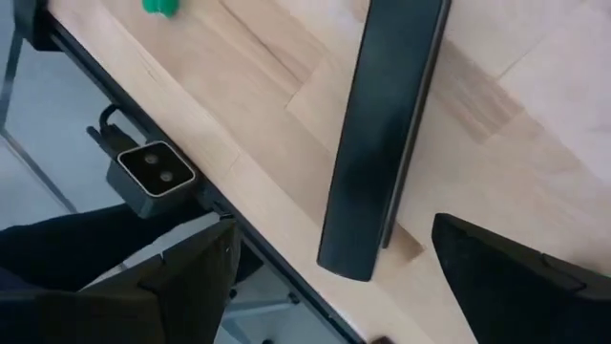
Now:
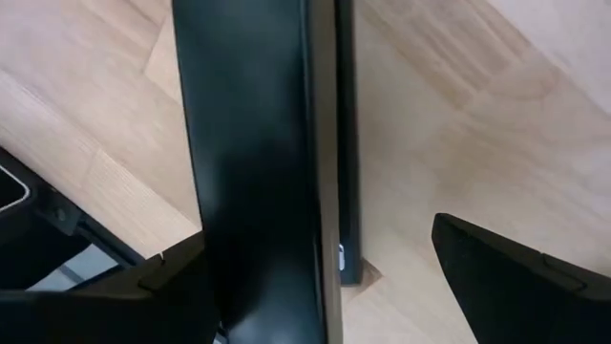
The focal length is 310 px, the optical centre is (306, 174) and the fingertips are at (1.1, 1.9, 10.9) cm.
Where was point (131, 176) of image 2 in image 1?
[261, 170]
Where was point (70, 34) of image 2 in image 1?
[241, 80]
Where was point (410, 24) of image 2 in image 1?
[453, 94]
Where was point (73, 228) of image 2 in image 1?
[209, 204]
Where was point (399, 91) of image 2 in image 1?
[445, 131]
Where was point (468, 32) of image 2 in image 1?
[487, 102]
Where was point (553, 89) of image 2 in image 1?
[537, 135]
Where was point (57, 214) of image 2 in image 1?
[203, 193]
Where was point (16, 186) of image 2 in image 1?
[187, 171]
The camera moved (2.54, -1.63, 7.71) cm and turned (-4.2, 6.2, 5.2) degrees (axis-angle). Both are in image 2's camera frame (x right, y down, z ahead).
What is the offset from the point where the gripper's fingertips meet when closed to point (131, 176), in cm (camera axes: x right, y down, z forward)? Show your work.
In image 1: (261, 170)
Lens distortion: small
Corrected for the turn = (261, 170) rotated by (4.2, -6.2, -5.2) degrees = (225, 153)
Disparity in x = 225 − 131 = 94 px
Pixels from centre = 225 − 306 = -81 px
Depth = (focal length × move right − pixels from centre × move ahead) ÷ disparity = (310 × 2.54 − (-81) × 7.71) ÷ 94 = (787.4 − (-624.51)) ÷ 94 = 1411.91 ÷ 94 = 15.0 cm
Right of the camera = (x − centre x) × depth ÷ focal length = (131 − 306) × 15.0 ÷ 310 = -8.5 cm
Down from the camera = (y − centre y) × depth ÷ focal length = (176 − 174) × 15.0 ÷ 310 = 0.1 cm
From the fingertips = (right, down, depth) − fingertips = (-8.5, 0.1, 15.0) − (1.1, 1.9, 10.9) = (-9.6, -1.8, 4.1) cm
Would closing now pinch that exact spot? no
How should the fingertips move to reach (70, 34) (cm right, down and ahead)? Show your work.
In image 1: (241, 80)
Lens distortion: small
Corrected for the turn = (241, 80) rotated by (4.2, -6.2, -5.2) degrees = (193, 59)
Disparity in x = 193 − 70 = 123 px
Pixels from centre = 193 − 306 = -113 px
Depth = (focal length × move right − pixels from centre × move ahead) ÷ disparity = (310 × 2.54 − (-113) × 7.71) ÷ 123 = (787.4 − (-871.23)) ÷ 123 = 1658.63 ÷ 123 = 13.5 cm
Right of the camera ≈ -10.5 cm
Down from the camera ≈ -6.2 cm
From the fingertips = (right, down, depth) − fingertips = (-10.5, -6.2, 13.5) − (1.1, 1.9, 10.9) = (-11.6, -8.1, 2.6) cm
Would closing now pinch that exact spot? no
